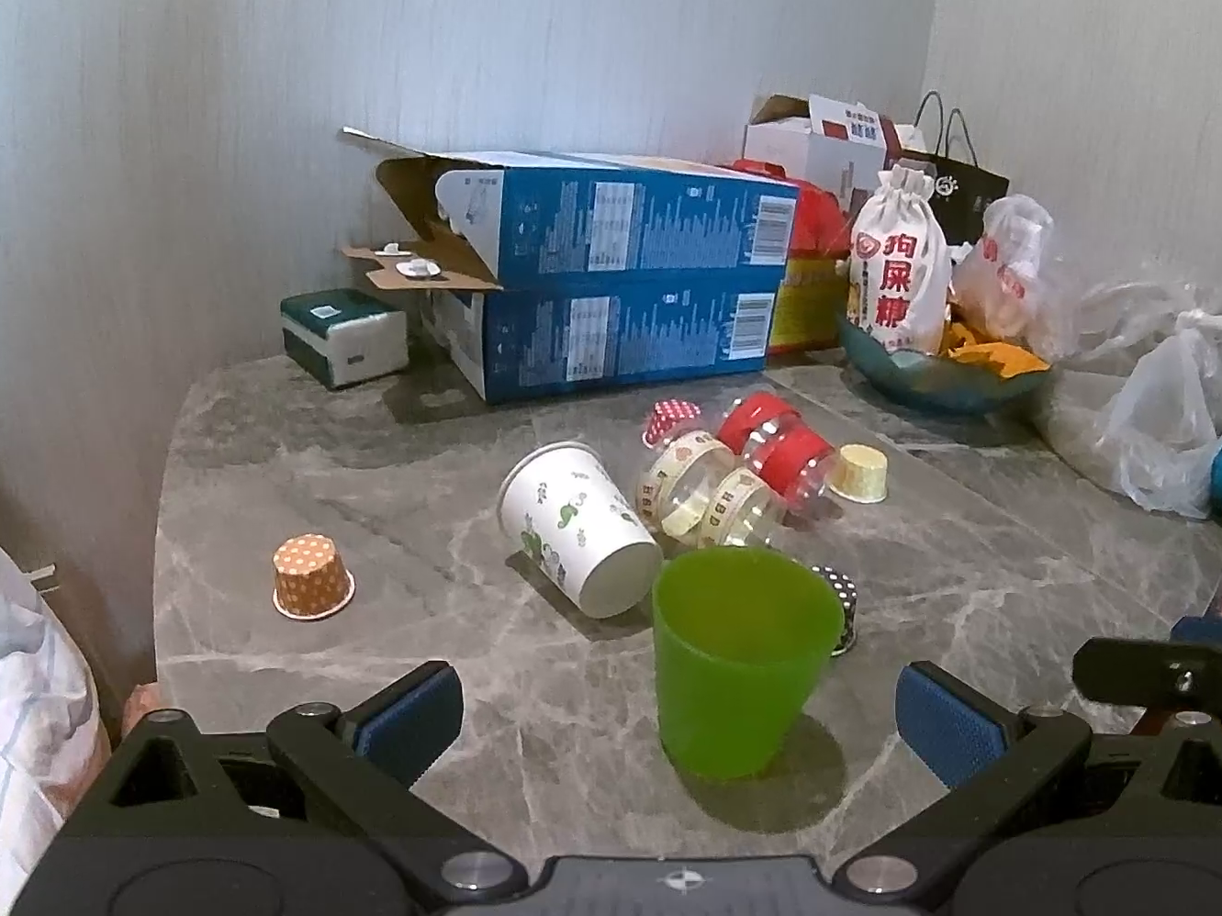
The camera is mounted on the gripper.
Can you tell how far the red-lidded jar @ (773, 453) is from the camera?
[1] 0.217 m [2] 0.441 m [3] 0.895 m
[2] 0.441 m
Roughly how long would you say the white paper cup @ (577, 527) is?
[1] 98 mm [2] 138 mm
[1] 98 mm
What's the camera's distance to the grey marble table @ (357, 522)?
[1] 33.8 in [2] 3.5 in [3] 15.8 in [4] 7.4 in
[3] 15.8 in
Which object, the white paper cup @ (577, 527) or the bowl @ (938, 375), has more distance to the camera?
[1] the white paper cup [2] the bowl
[2] the bowl
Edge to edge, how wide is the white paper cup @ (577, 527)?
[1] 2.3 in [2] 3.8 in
[1] 2.3 in
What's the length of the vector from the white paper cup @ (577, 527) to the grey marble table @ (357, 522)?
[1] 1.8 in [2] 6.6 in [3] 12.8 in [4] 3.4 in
[2] 6.6 in
